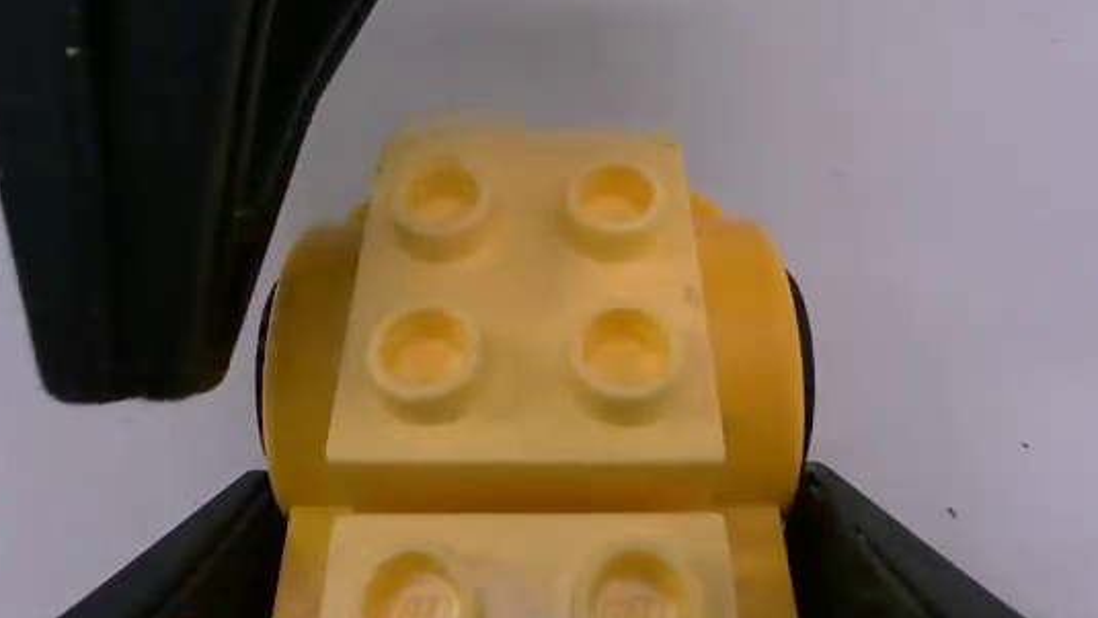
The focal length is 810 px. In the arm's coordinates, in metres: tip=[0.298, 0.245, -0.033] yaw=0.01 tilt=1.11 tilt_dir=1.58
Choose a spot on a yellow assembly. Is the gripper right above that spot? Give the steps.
Yellow assembly: at (522, 415)
Going straight down, the gripper lands at: (533, 514)
Error right in the picture ≈ 0.000 m
Error up in the picture ≈ -0.003 m
Picture right, in the arm's axes = (cos(yaw), sin(yaw)) = (cos(0.01), sin(0.01)) = (1.000, 0.010)
Picture up, in the arm's axes = (-sin(yaw), cos(yaw)) = (-0.010, 1.000)
Move = error right × picture right + error up × picture up = 0.000 × (1.000, 0.010) + (-0.003) × (-0.010, 1.000) = (0.000, -0.003) m
New position = tip + move = (0.298, 0.245) + (0.000, -0.003) = (0.298, 0.242) m
Distance to move = √(0.000² + (-0.003)²) = 0.003 m
Lined up (within 0.02 m)? 0.003 < 0.02, so yes
